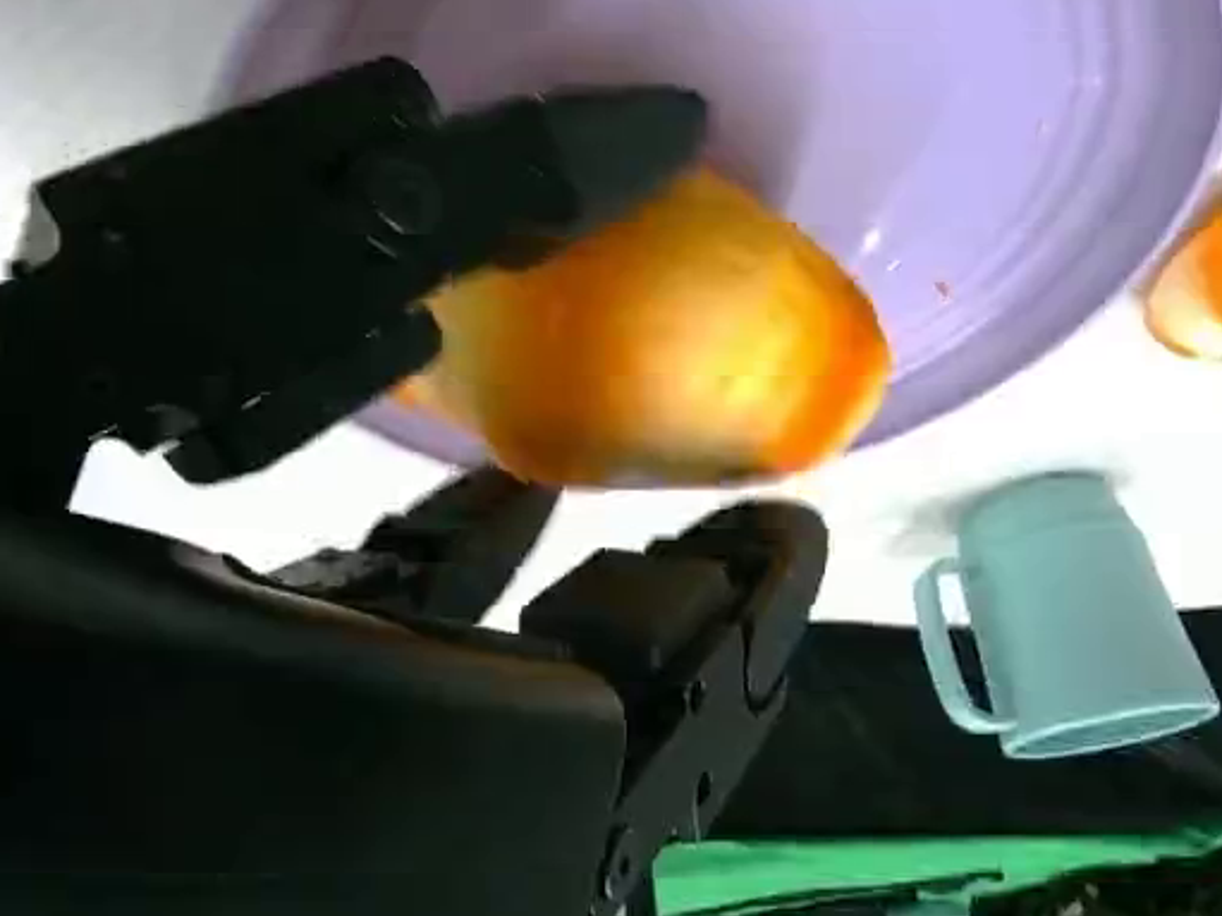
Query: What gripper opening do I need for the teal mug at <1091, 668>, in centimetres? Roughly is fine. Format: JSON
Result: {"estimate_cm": 9}
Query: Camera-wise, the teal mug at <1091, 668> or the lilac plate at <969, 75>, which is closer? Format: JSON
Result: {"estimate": "lilac plate"}
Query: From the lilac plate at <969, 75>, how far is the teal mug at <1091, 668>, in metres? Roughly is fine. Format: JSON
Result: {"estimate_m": 0.23}
